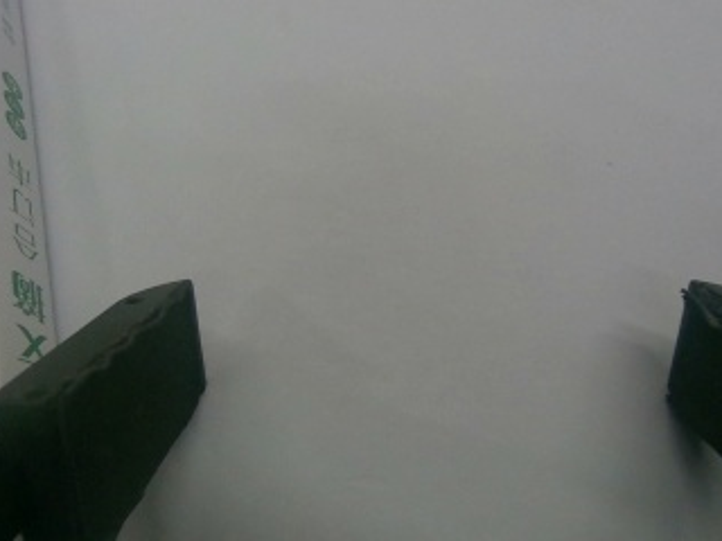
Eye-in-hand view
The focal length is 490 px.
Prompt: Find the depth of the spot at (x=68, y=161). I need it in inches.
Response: 4.9

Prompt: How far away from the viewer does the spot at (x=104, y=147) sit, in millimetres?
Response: 127

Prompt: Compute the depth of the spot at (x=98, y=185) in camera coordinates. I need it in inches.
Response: 4.8

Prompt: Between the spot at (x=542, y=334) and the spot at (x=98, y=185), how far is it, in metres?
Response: 0.108

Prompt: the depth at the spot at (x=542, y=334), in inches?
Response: 3.9

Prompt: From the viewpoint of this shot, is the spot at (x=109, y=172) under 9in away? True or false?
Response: True.

